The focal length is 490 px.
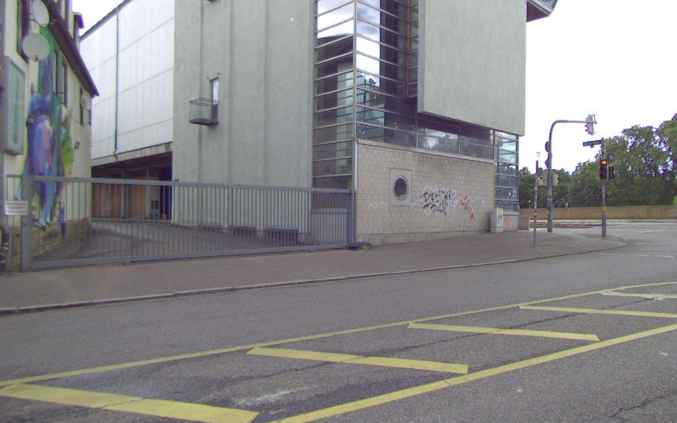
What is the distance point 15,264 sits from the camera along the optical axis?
422 inches

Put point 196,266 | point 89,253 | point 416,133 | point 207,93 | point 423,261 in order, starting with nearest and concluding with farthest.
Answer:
point 196,266, point 423,261, point 89,253, point 416,133, point 207,93

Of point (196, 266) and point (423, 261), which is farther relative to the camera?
point (423, 261)

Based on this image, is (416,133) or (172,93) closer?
(416,133)

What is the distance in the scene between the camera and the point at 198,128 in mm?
25820

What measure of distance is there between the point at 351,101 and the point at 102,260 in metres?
9.54

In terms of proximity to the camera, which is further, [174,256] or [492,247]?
[492,247]

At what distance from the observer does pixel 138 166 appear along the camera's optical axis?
42.6m

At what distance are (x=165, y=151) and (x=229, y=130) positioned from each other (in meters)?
12.1

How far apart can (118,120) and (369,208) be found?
91.5 ft

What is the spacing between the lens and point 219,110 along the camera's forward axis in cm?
2426

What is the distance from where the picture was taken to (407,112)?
1963 centimetres

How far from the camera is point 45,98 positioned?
15167mm

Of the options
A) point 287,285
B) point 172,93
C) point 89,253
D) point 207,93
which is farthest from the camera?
point 172,93

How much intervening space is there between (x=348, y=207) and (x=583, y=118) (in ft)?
64.7

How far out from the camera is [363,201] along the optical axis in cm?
1798

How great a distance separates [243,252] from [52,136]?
7429mm

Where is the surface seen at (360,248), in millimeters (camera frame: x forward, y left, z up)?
(15737, -705, -1144)

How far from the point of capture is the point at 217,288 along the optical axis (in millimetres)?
9431

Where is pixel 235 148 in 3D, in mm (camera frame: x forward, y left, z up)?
(23145, 4785, 2803)

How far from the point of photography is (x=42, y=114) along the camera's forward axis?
14.6 meters

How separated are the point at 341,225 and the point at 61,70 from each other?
11.4 metres

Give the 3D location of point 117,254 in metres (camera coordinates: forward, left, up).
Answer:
(12.03, 5.27, -0.99)
